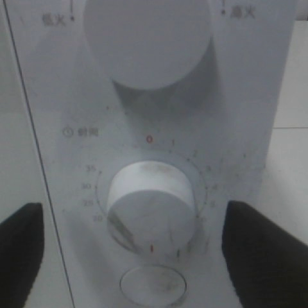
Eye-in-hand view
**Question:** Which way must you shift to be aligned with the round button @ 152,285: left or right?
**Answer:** right

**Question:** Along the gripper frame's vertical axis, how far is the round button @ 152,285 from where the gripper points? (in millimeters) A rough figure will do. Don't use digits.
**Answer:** sixty millimetres down

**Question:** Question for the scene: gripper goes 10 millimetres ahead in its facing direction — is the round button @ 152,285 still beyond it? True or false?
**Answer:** true

